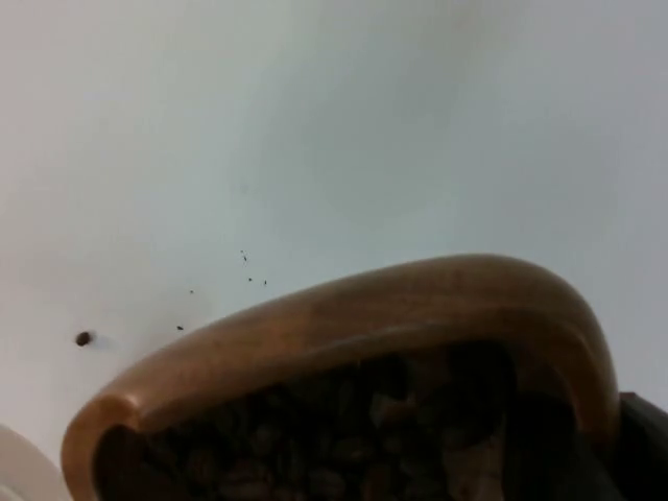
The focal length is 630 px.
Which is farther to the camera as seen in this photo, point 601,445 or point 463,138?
point 463,138

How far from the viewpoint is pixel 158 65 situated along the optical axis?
1.174 feet

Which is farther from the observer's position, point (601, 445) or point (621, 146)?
point (621, 146)

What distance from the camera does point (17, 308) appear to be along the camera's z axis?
369 mm

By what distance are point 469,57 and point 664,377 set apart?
0.195 meters

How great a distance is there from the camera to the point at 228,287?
35.6cm

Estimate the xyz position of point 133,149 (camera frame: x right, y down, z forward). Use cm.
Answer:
(-11.2, -6.7, 36.0)

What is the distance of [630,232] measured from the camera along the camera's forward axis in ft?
1.093

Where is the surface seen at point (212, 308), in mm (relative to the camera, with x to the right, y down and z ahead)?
(-68, 22, 357)

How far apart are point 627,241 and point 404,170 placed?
12.1cm

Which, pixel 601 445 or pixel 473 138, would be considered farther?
pixel 473 138

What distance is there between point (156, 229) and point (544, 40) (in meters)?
0.233

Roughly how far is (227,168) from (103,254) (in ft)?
0.282

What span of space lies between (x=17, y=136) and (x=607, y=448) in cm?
36.0

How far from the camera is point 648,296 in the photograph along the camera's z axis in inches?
13.09

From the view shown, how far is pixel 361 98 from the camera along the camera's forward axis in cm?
34.6

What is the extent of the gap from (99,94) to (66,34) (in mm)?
39

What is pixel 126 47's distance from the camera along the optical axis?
36.0cm

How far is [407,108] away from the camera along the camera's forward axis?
344mm

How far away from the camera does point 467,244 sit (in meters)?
0.341

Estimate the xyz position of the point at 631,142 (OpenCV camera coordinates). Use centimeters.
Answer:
(15.5, -6.5, 33.2)
